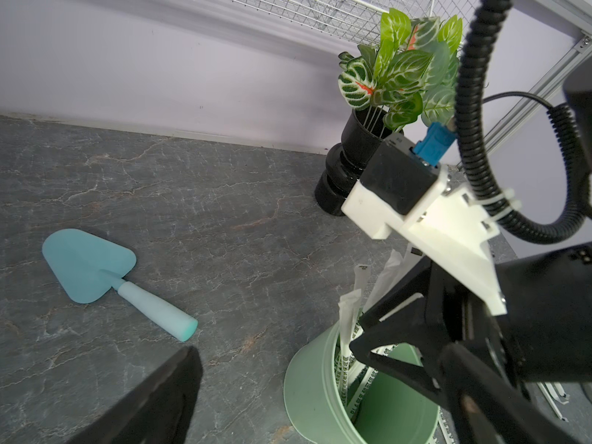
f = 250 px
Question: teleop check: sideways distance from claw to the mint-green cup located at column 397, row 417? A rough figure will do.
Answer: Something like 0.08 m right.

Question: The mint-green cup located at column 397, row 417: how far in front of the fingers, along the direction the hand points? A rough figure will do.
Answer: About 0.07 m, forward only.

Question: What lateral correction lines the TCP up with the pale blue handle located at column 163, row 313? A rough figure will do.
Answer: About 0.18 m left.

Question: Along the approach vector, what's the offset from the TCP to the teal trowel located at column 89, row 264? A rough figure will do.
Answer: Roughly 0.19 m ahead of the tips.

Question: Align with the teal trowel located at column 89, row 264: left or right?
Answer: Left, no doubt.

